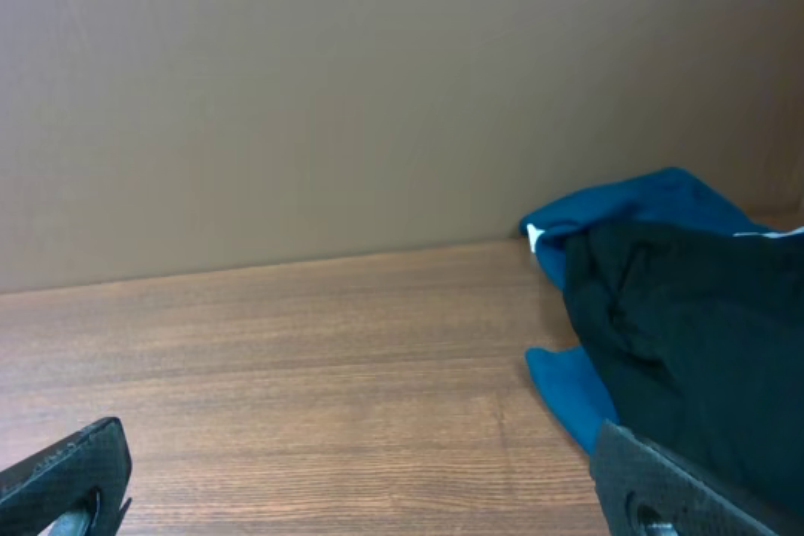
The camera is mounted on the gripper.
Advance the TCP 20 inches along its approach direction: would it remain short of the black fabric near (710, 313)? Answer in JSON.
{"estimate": false}
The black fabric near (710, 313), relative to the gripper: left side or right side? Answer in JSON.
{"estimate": "right"}
